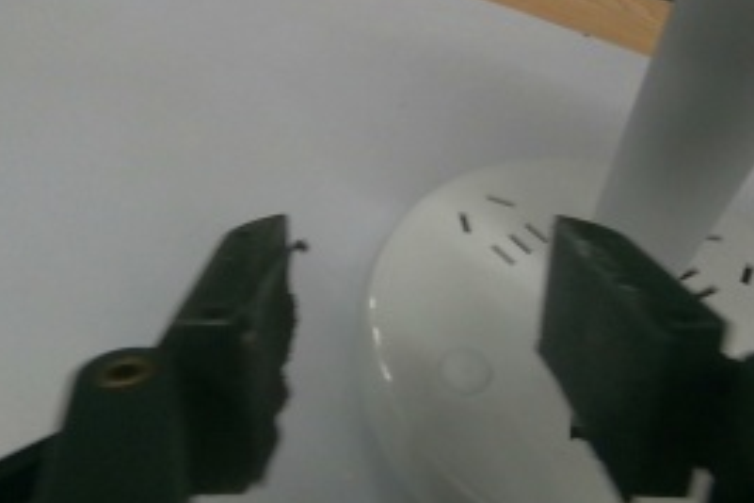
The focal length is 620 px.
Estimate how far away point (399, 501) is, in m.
0.149
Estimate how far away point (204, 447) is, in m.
0.074
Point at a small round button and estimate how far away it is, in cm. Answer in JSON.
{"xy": [461, 368], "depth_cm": 14.0}
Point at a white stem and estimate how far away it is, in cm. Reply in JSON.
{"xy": [735, 52], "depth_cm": 8.7}
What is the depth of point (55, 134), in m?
0.238
